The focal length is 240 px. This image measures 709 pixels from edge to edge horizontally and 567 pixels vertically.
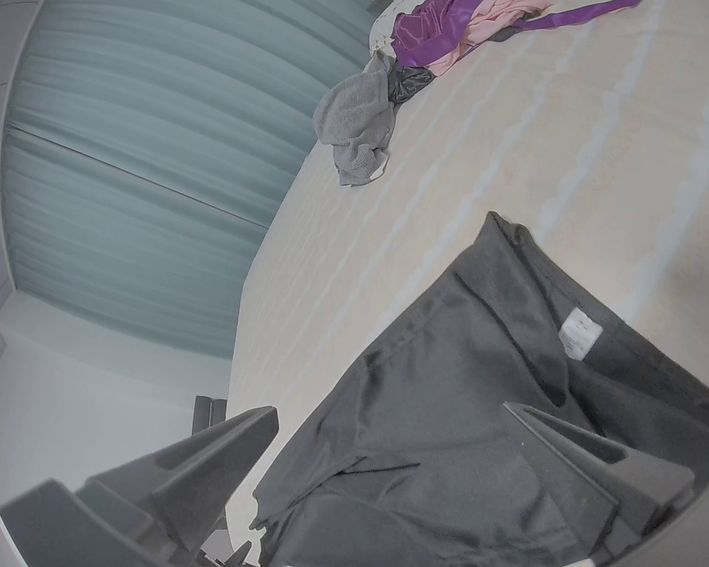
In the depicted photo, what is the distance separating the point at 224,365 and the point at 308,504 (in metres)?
2.576

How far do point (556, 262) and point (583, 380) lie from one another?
0.245 feet

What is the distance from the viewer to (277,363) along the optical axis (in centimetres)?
49.8

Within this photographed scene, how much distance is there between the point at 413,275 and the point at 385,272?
0.048 meters

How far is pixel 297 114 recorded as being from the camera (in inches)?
49.94

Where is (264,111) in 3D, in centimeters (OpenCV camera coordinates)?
(-54.4, -99.6, 121.6)

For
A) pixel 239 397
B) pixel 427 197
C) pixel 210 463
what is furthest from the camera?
pixel 239 397

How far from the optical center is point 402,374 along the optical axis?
190 mm

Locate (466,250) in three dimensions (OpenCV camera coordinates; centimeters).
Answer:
(8.4, -2.5, 17.2)

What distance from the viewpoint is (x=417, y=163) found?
0.949ft

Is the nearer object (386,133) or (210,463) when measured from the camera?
(210,463)

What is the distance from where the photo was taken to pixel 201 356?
2.290 m

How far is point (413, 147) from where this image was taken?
31.0 cm

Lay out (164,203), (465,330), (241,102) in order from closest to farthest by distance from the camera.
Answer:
(465,330), (241,102), (164,203)

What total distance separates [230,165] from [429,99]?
4.719 ft

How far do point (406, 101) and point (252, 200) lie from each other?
1396mm

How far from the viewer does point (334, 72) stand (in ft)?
3.766

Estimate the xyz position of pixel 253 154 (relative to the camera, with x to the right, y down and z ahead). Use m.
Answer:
(-0.635, -0.786, 1.360)

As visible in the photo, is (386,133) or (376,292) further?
(386,133)

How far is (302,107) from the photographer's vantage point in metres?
1.251

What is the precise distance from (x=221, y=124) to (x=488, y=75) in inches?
59.85

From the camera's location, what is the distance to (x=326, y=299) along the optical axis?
1.253ft

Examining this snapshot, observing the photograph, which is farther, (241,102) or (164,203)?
(164,203)
